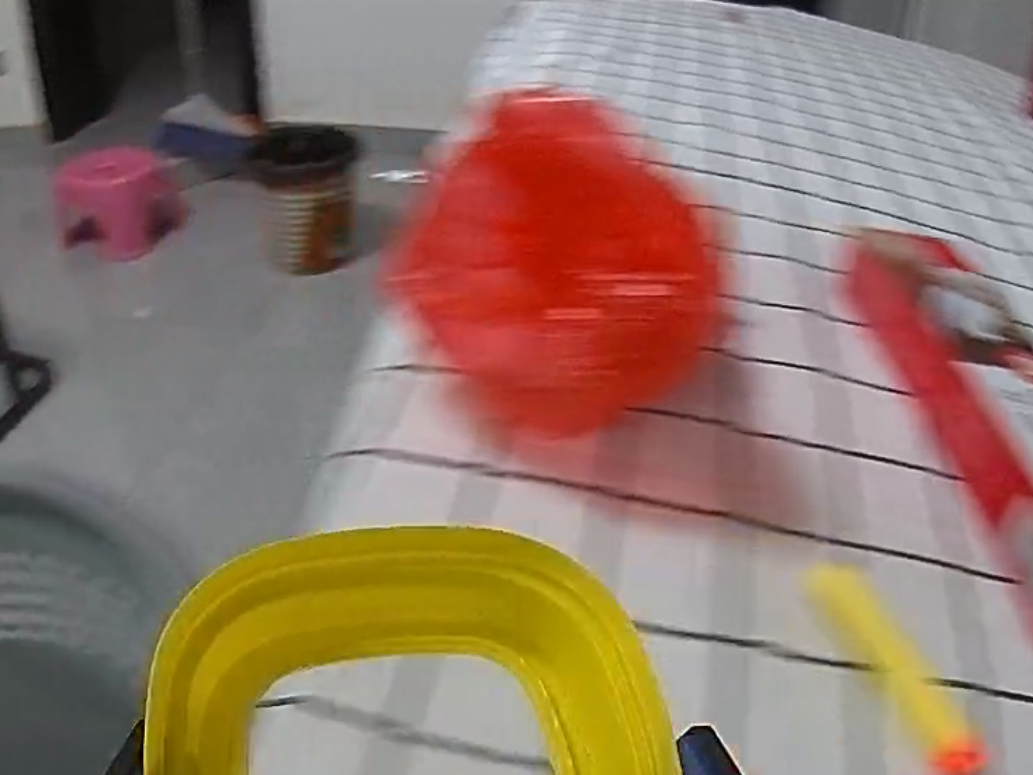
To get to the red box at (974, 419) in this view, which way must the red plastic bag at (553, 279) slide, left or right?
Answer:
right
Taking the yellow foam dart as reference, does the red plastic bag at (553, 279) lie to the right or left of it in the picture?
Answer:
left
Which way in the image, up or down, should the robot move the red plastic bag at (553, 279) to put it at the yellow foam dart?
Answer:
down
Is the red plastic bag at (553, 279) less broad than 5 centimeters?
Answer:
No.
To put the yellow foam dart at the red box at (974, 419), which way in the frame must it move? Answer with up or down.
Answer:
up
